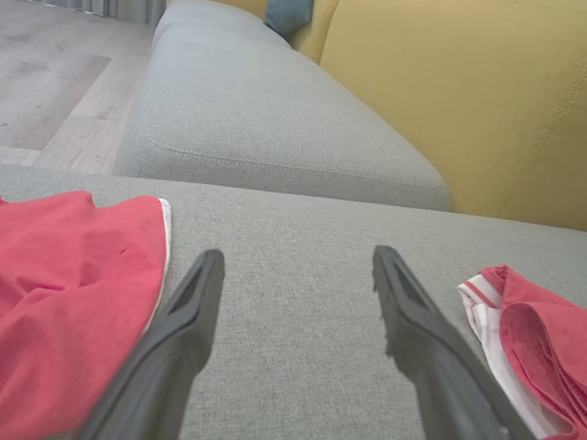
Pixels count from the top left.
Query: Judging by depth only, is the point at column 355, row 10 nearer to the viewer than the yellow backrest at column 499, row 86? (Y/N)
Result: N
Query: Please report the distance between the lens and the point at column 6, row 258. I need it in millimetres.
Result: 205 millimetres
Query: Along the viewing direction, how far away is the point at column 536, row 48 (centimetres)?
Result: 60.6 centimetres
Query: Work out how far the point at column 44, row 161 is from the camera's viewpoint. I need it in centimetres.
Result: 102.1 centimetres
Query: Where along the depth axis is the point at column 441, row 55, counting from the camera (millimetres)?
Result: 821 millimetres
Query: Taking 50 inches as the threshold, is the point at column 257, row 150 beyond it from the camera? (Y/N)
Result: N
